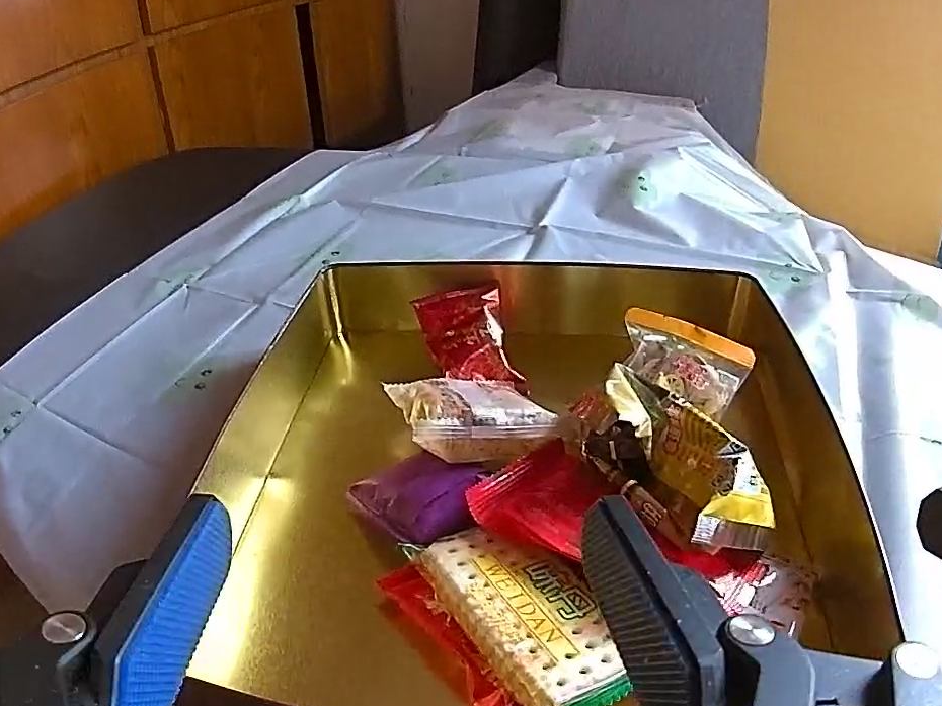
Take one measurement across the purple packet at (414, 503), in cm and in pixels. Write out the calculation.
Actual size: about 5.6 cm
Endpoints: (372, 524), (484, 469)
Size in the image = sqrt((484 - 372)^2 + (524 - 469)^2) = 125 px
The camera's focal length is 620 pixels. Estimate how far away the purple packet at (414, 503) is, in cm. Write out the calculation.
Depth = focal length * actual size / size in the image = 620 * 5.6 / 125 = 27.8 cm
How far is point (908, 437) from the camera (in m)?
0.277
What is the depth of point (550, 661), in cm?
18.1
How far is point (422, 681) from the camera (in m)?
0.217
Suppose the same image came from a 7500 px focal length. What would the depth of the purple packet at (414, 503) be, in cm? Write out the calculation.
Depth = focal length * actual size / size in the image = 7500 * 5.6 / 125 = 336.0 cm
